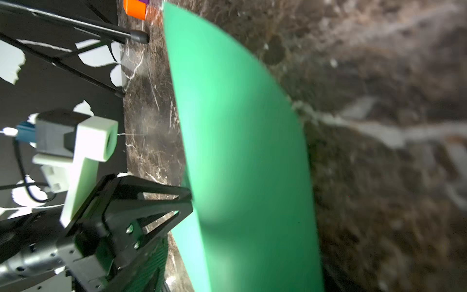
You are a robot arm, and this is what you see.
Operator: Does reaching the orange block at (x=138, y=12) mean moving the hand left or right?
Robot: That's left.
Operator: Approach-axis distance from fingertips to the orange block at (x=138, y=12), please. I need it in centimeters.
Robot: It's 28.7 cm.
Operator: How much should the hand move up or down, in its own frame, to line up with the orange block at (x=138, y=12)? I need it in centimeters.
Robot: Move the gripper 15.9 cm up.
